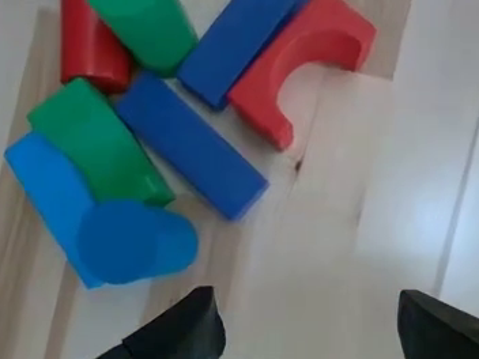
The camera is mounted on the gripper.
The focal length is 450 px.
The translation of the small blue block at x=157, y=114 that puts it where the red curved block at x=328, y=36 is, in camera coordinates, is 3in right, 1in up and 1in back.
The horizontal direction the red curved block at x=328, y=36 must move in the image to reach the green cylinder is left.
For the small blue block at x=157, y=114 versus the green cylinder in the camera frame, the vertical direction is down.
